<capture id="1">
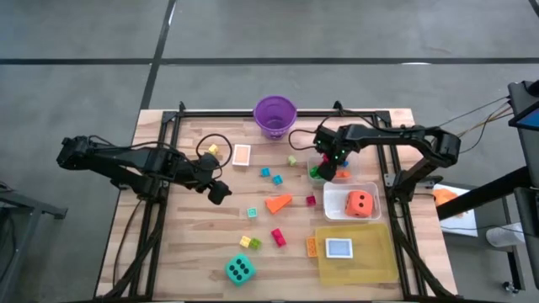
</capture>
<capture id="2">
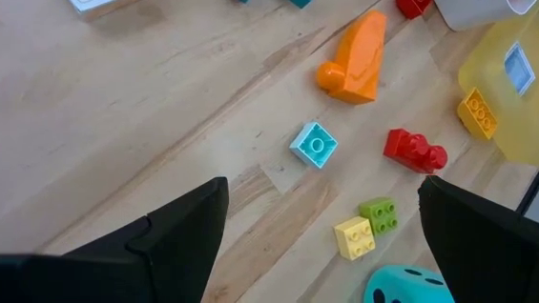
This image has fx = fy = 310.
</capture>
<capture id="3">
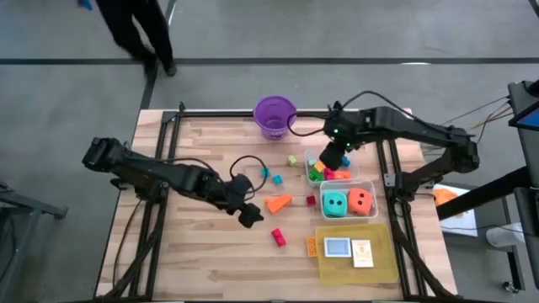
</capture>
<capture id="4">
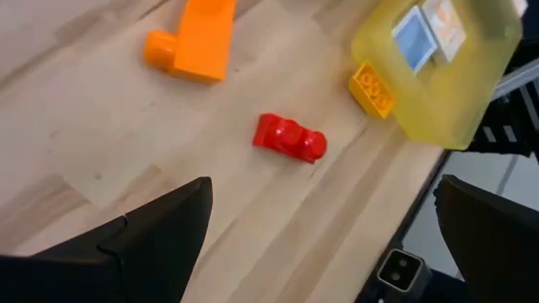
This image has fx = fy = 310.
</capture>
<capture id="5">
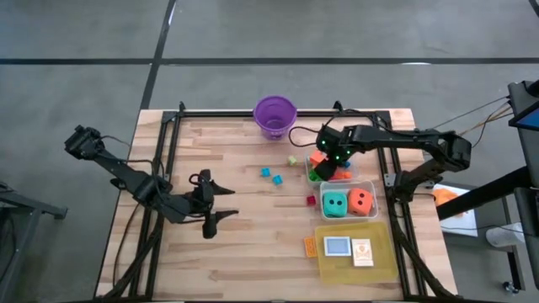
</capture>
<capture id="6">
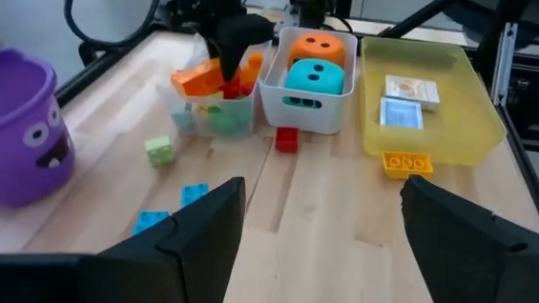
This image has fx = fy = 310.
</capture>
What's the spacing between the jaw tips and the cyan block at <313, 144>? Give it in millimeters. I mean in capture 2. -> 187 mm.
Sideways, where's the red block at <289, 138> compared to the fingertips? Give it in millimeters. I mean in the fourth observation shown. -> Left by 15 mm.
